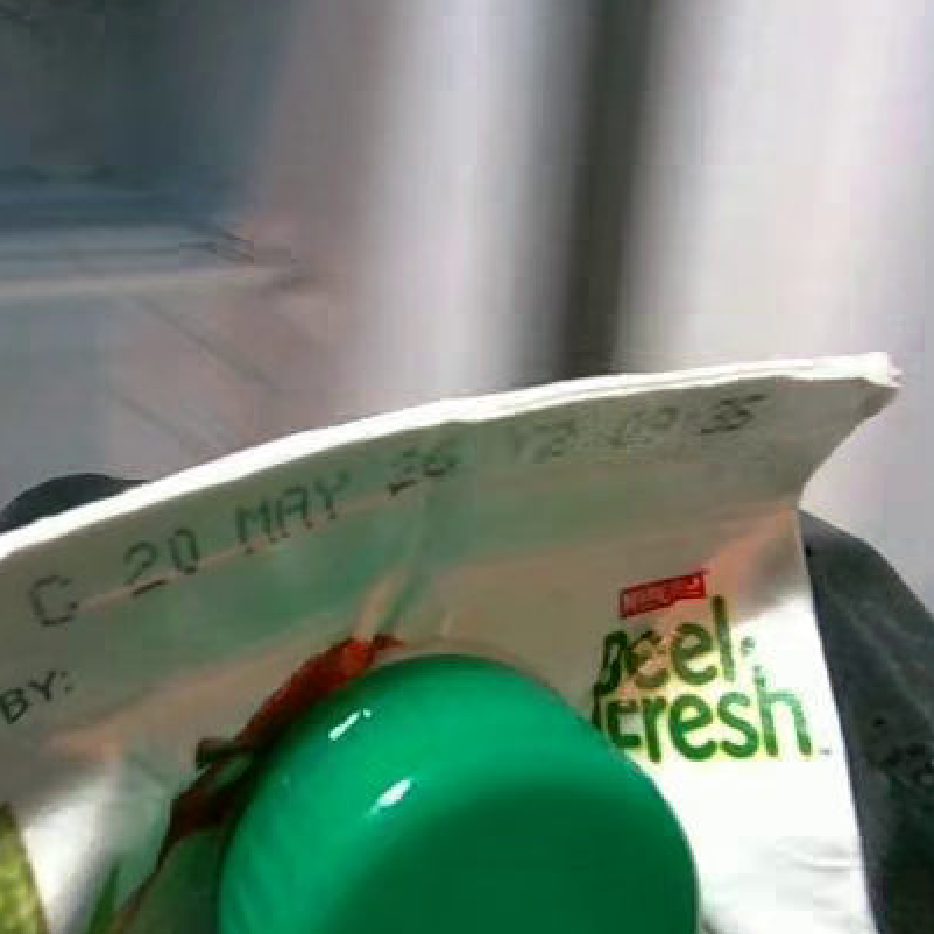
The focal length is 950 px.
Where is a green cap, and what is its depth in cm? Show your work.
Position in the image: (460, 835)
Edges: (236, 822), (678, 822)
Apparent size = 678 - 236 = 442 px
Physical size: about 2.9 cm
Depth = focal length * physical size / apparent size = 950 * 2.9 / 442 = 6.2 cm
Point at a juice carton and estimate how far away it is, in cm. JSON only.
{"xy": [397, 639], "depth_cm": 6.5}
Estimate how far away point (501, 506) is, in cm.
6.4
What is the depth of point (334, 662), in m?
0.064
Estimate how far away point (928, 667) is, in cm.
6.3
